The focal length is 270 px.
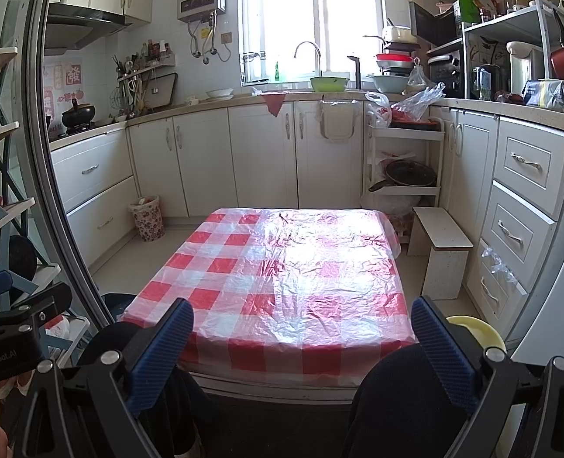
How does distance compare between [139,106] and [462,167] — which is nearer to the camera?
[462,167]

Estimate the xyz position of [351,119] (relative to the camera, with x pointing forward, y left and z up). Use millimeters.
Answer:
(1194, -330, 530)

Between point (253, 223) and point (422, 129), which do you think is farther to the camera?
point (422, 129)

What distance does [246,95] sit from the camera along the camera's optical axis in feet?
5.737

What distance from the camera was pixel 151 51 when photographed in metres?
1.635

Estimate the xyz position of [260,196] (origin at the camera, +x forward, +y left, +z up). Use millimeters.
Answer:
(1595, 127, 192)

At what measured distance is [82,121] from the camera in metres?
1.273

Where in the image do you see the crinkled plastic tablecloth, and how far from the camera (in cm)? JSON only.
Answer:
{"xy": [297, 277], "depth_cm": 51.2}

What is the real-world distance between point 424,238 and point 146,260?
1.510m

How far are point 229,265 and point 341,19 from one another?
77.39 inches

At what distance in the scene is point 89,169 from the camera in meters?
1.218

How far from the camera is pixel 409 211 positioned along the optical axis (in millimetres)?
1265

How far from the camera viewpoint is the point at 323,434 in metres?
0.556

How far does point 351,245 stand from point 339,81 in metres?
1.093

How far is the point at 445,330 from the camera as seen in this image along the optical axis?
0.079m

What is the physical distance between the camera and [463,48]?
0.904 metres

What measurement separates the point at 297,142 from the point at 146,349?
4.690ft

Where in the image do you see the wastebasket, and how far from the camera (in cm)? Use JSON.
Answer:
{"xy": [146, 217], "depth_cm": 156.6}
